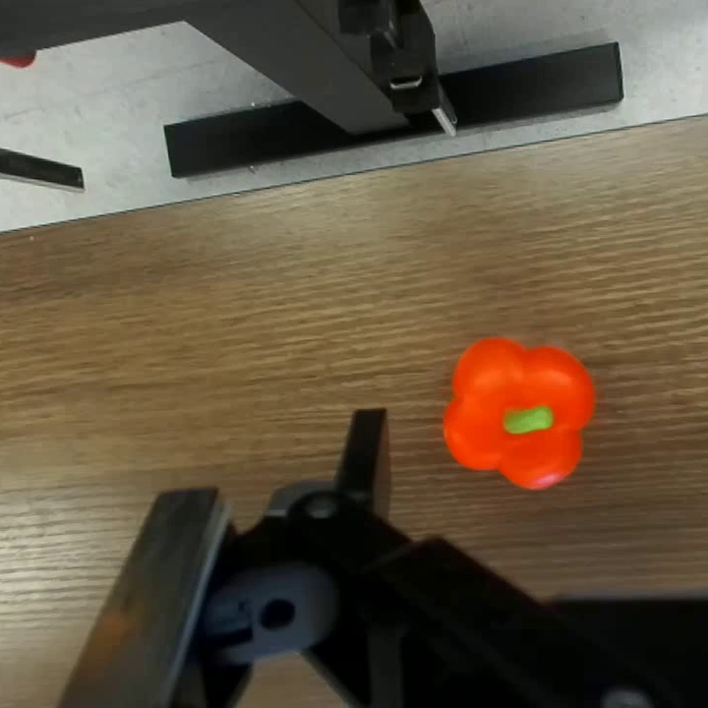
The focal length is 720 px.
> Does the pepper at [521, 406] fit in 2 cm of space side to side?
No.
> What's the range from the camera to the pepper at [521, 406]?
Close to 23.8 cm.
